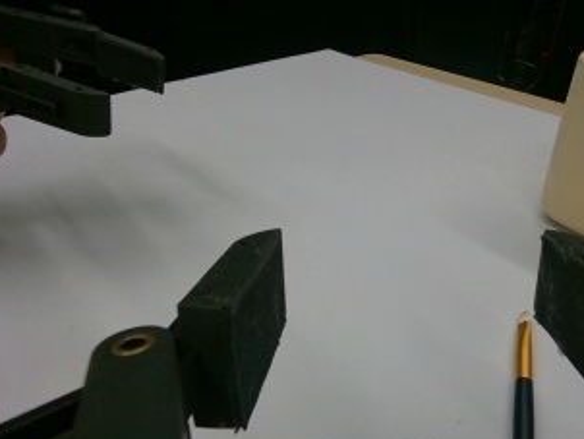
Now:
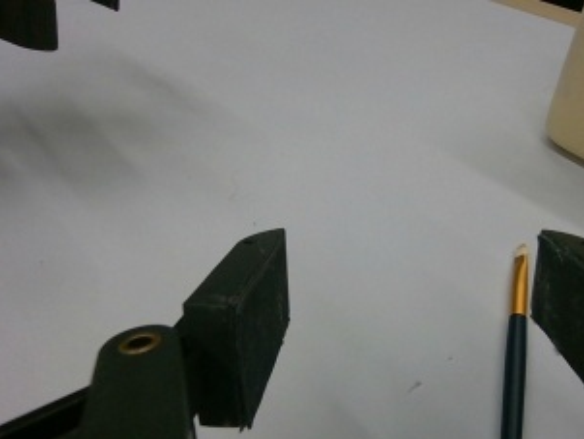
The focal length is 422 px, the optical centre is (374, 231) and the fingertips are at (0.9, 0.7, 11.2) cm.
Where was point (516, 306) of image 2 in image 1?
[522, 369]
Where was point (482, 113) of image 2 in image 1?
[481, 191]
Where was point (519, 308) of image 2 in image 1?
[524, 372]
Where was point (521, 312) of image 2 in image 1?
[526, 376]
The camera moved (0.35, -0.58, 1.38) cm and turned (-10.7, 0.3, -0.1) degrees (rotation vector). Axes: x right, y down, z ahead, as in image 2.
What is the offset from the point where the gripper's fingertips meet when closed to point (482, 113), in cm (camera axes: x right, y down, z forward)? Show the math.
Same point in image 1: (481, 191)
Lens distortion: small
With the camera's turn undone = (481, 191) rotated by (10.7, -0.3, 0.1) degrees = (483, 109)
Disparity in y = 109 - 113 = -4 px, too small to triangulate
Depth by eye ~ 30.6 cm
Right of the camera = (x - centre x) * depth / focal length = (482 - 374) * 30.6 / 422 = 7.8 cm
Down from the camera = (y - centre y) * depth / focal length = (113 - 231) * 30.6 / 422 = -8.6 cm
Offset = (right, down, depth) - fingertips = (7.8, -8.6, 30.6) - (0.9, 0.7, 11.2) = (6.9, -9.3, 19.4) cm
Between the fingers? no
